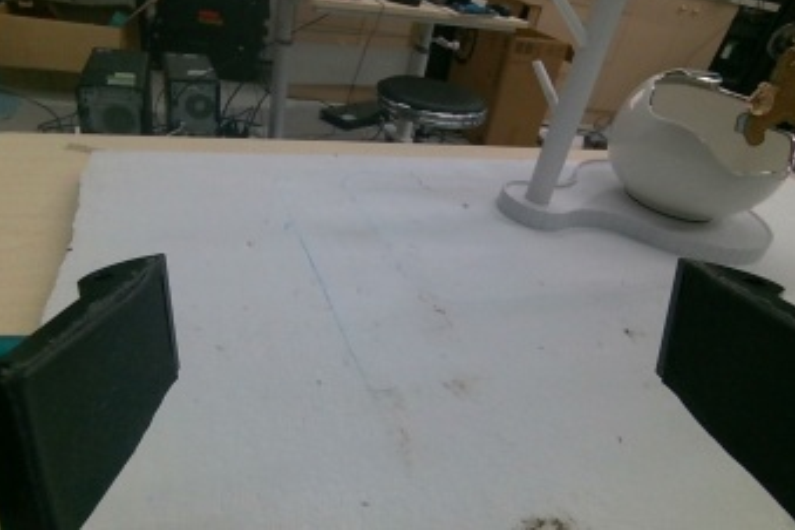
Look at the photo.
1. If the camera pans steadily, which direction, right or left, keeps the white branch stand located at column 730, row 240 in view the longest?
right
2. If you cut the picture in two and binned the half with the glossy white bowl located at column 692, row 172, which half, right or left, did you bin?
right
